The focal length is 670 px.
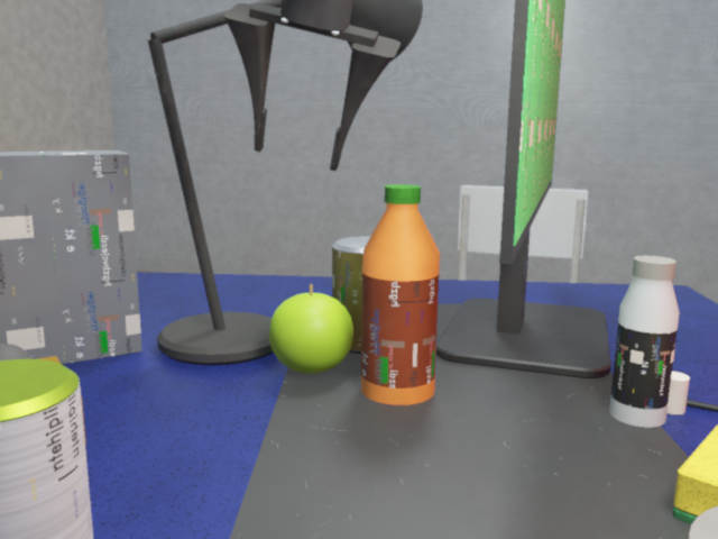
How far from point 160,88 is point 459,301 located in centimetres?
46.4

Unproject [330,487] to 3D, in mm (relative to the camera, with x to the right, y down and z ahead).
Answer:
(-19, 143, 436)

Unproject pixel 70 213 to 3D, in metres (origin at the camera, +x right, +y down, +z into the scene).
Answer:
(-0.269, -0.052, 0.622)

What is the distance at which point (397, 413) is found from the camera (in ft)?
1.790

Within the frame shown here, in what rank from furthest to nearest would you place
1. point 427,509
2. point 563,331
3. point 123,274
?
point 563,331 > point 123,274 > point 427,509

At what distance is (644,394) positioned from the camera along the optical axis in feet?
1.710

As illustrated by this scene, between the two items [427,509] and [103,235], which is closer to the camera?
[427,509]

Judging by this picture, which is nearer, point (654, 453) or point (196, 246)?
point (654, 453)

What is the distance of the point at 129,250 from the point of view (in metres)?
0.655

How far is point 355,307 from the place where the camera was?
66.7 cm

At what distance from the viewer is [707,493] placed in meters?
0.390

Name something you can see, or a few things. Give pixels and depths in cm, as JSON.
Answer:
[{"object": "monitor", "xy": [542, 325], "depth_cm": 75.0}, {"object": "cap", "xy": [678, 393], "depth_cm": 54.6}, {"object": "bottle", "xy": [399, 303], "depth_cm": 54.2}]

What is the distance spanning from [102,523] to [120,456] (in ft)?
0.268

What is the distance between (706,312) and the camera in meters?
0.842

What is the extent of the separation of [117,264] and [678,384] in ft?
1.698

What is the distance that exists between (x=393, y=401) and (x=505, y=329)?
21.0 centimetres

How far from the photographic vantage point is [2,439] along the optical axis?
267 mm

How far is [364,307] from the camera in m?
0.566
